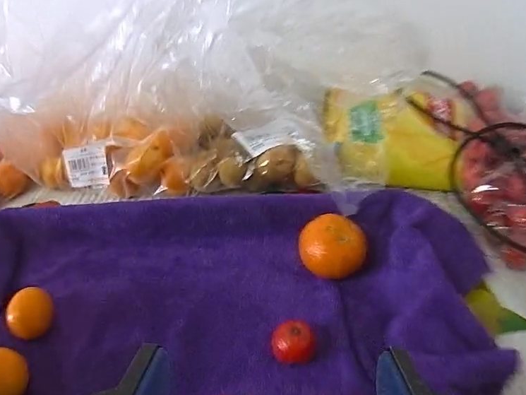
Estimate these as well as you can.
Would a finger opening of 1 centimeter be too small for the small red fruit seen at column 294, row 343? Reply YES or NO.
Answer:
YES.
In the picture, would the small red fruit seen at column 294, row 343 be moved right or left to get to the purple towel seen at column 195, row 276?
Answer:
Left.
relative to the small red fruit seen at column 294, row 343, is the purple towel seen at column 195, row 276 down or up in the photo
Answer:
Up.
